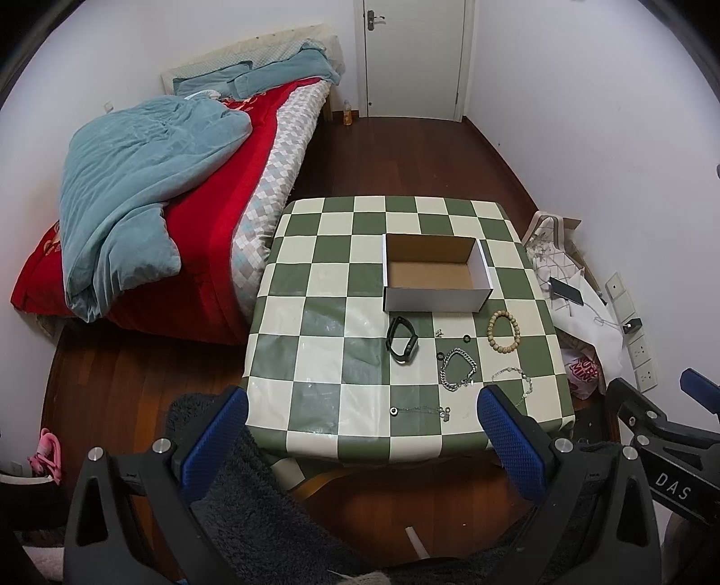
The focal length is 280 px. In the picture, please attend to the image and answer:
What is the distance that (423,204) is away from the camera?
2.082 feet

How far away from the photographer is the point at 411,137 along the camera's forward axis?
177.6cm

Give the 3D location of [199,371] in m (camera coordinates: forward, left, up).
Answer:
(0.861, 0.593, -0.240)

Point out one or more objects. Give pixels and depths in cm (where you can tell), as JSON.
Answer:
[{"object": "bed", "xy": [189, 180], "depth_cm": 60.3}, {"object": "empty white cardboard box", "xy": [435, 293], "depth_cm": 42.5}, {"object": "thin necklace", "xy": [421, 411]}, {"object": "thick silver chain bracelet", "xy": [458, 370]}, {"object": "wooden bead bracelet", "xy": [503, 330]}, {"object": "tiny earring", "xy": [439, 333], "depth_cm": 44.8}]

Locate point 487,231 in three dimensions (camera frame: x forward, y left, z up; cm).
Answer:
(58.3, -29.2, 17.3)

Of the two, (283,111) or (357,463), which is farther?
(283,111)

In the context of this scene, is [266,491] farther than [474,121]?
No

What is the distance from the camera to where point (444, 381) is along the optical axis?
0.41m

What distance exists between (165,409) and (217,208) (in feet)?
2.47

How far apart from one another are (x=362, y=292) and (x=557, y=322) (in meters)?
0.65

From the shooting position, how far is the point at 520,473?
0.219 ft

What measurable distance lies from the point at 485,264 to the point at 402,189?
1.11 meters

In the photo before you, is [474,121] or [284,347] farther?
[474,121]

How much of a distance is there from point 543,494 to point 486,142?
224.3 centimetres

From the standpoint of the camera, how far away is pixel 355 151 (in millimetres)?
1657

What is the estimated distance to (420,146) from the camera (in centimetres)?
168.6

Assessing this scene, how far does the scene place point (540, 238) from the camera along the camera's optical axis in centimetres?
85.0

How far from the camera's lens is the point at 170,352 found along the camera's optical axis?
2.950ft
